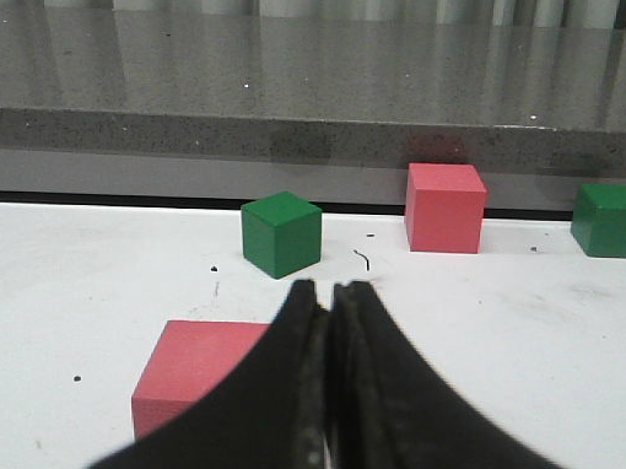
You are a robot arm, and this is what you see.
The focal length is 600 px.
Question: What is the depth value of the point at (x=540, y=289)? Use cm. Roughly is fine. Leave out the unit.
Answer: 47

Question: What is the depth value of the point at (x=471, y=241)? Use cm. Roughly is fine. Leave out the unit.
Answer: 52

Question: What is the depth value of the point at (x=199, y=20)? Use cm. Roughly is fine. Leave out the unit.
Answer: 103

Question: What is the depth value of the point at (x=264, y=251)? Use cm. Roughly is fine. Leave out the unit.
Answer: 48

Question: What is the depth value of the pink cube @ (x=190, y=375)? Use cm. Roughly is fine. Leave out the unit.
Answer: 30

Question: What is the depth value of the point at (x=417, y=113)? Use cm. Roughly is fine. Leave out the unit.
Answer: 57

